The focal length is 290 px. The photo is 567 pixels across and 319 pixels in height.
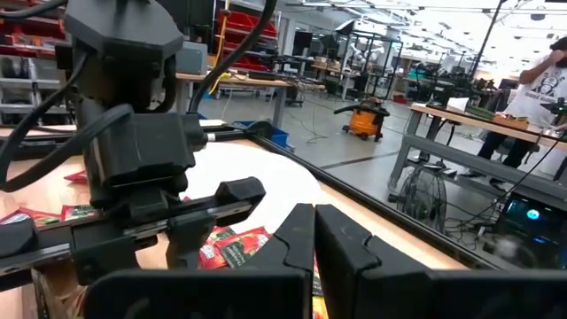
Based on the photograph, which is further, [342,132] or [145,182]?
[342,132]

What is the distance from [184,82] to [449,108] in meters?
2.181

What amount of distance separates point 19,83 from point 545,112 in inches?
144.71

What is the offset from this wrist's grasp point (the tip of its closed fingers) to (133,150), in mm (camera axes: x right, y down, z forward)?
(-96, -25, 51)

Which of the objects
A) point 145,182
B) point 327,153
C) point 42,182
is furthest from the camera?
point 327,153

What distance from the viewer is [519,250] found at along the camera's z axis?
196.7cm

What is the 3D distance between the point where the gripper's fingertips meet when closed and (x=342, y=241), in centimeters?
3.8

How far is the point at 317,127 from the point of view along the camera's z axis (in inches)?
176.59

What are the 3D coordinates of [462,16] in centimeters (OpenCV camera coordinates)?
(284.5, -231.4, 451.6)

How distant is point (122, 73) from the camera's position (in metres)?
0.181

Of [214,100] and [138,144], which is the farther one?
[214,100]

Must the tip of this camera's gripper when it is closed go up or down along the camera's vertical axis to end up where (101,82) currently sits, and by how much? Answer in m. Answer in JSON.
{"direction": "up", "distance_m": 0.069}

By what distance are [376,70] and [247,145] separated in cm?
487.4

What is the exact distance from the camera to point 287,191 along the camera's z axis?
0.544 meters

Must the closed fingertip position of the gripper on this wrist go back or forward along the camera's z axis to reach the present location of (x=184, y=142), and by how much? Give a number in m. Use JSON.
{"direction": "forward", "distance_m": 0.067}

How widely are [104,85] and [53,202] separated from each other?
316 millimetres

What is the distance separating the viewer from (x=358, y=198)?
0.561 m

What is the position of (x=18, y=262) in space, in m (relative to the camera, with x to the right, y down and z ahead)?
(-0.144, 0.055, 0.152)

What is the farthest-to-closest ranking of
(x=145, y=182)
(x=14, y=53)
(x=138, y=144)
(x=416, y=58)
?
(x=416, y=58), (x=14, y=53), (x=145, y=182), (x=138, y=144)

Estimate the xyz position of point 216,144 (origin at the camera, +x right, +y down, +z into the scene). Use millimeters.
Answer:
(-169, -40, 704)

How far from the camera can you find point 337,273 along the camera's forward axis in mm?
73

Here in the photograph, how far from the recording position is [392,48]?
16.081 feet

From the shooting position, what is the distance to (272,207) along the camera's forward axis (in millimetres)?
483

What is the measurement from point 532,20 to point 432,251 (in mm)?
5107

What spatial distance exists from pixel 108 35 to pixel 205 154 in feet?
1.604

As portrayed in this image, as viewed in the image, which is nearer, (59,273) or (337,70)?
(59,273)

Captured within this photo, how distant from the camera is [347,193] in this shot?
1.894 feet
